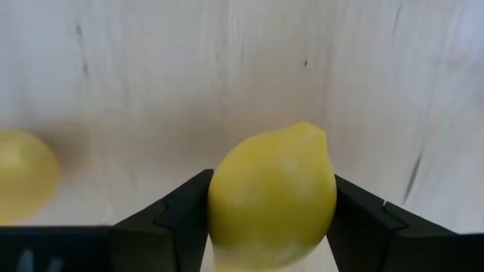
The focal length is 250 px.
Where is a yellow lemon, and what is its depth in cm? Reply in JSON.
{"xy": [273, 189], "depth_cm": 7.4}
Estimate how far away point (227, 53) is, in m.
0.107
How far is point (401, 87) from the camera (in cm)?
11.1
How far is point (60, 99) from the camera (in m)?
0.112
